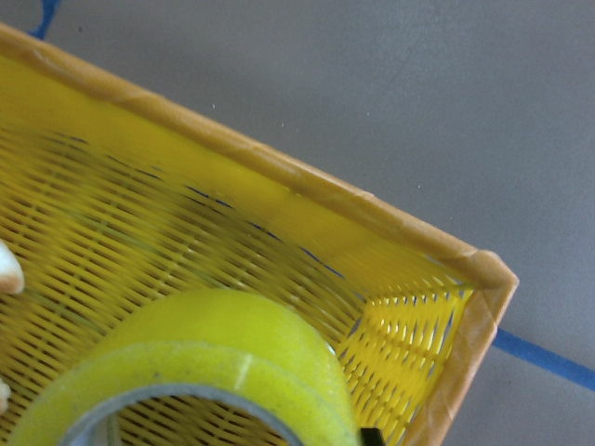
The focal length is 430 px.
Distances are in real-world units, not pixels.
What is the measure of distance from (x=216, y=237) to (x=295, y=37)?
114 millimetres

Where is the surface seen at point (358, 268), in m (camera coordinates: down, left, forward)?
(0.022, -0.028, 0.203)

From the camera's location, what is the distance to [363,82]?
228 millimetres

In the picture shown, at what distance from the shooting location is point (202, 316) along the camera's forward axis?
0.386ft

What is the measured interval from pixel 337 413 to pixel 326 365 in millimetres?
17

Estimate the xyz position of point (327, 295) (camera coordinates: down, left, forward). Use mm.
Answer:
(38, -15, 219)

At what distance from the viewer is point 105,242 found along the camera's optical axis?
0.221m

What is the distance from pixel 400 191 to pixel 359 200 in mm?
74

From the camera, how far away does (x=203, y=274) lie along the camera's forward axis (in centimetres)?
22.0

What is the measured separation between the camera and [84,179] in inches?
8.69

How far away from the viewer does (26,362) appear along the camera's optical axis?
0.222 m

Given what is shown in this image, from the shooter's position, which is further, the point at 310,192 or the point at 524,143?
the point at 524,143

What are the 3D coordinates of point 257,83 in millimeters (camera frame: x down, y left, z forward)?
(-74, 22, 228)

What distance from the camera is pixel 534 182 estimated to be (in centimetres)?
22.7

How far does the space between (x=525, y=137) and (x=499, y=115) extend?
0.018 metres

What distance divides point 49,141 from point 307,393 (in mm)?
192

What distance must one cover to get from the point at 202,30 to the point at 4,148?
119 millimetres

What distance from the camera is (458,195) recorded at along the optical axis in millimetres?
228

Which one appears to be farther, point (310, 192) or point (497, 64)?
point (497, 64)

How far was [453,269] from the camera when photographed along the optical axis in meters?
0.167
